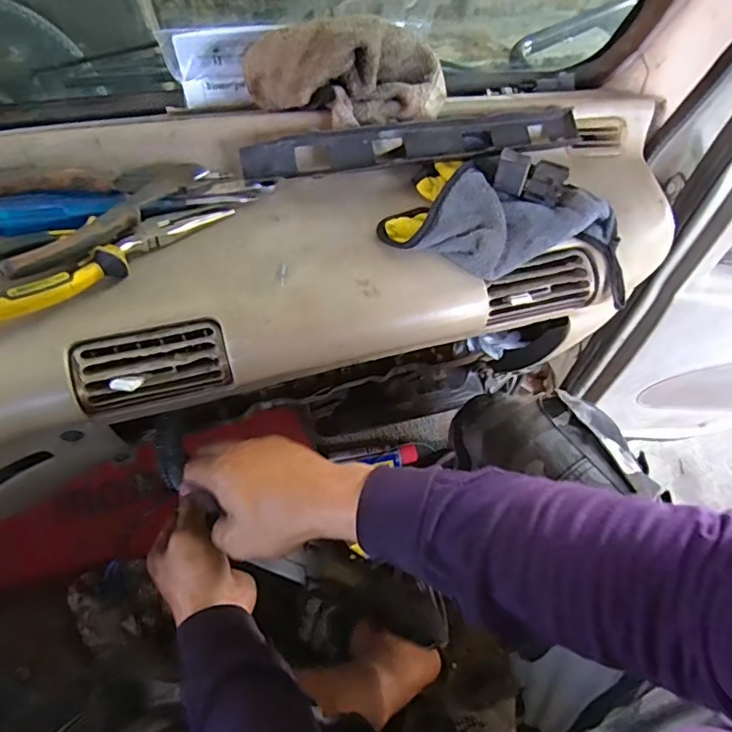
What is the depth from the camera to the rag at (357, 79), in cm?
46.6
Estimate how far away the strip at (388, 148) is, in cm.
48.2
